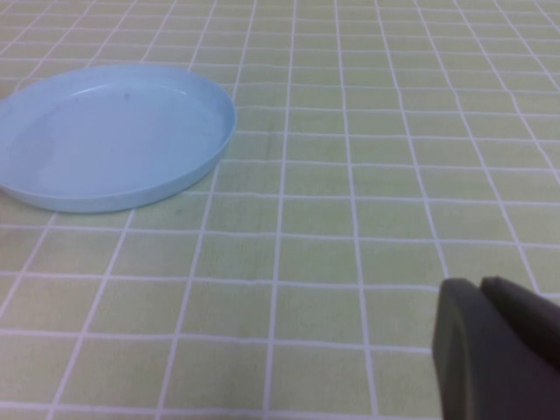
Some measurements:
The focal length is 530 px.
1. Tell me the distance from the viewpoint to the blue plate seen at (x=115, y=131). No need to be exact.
0.40 m
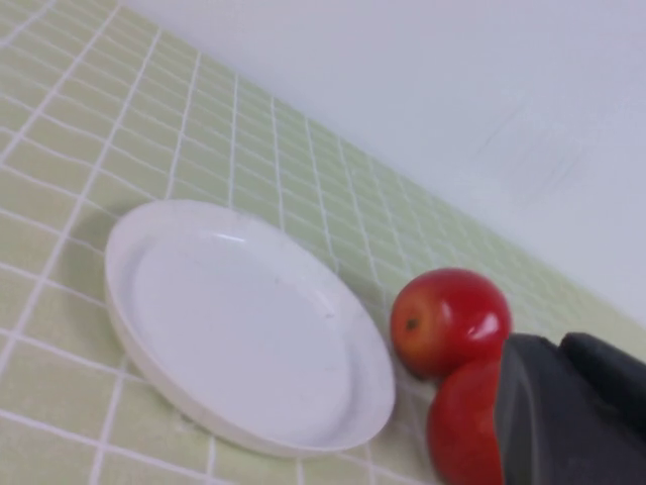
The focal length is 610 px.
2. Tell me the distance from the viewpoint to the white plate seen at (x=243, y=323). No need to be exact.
0.36 m
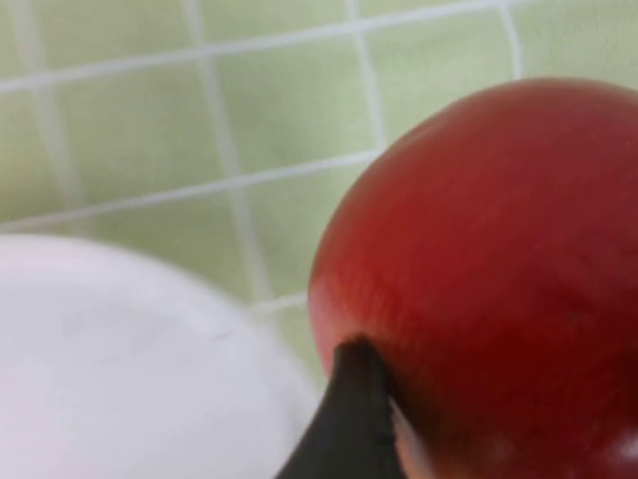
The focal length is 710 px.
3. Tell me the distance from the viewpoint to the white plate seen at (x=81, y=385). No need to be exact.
0.21 m
